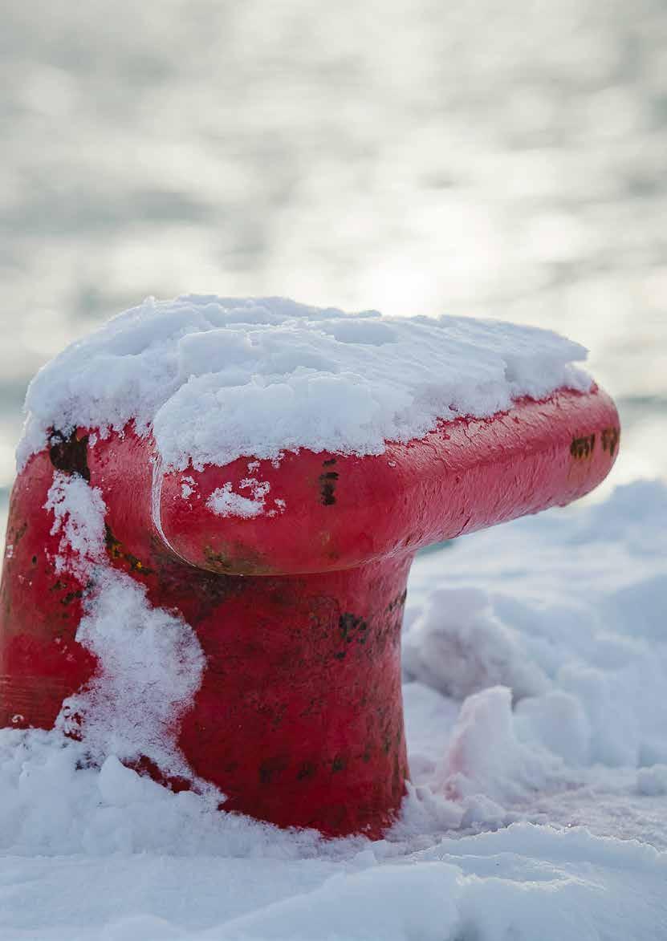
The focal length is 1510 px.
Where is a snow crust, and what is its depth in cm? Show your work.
Position in the image: (286, 375)
Opposite edges: (31, 390), (582, 371)
Span in pixels = √((582 - 31)² + (390 - 371)²) = 551 px
Physical span ≈ 42.0 cm
Distance from the camera = focal length · physical span / span in pixels = 1510 · 42.0 / 551 = 115.1 cm
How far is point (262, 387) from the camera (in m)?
1.04
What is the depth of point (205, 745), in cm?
115.9
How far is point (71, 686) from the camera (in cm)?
117.9
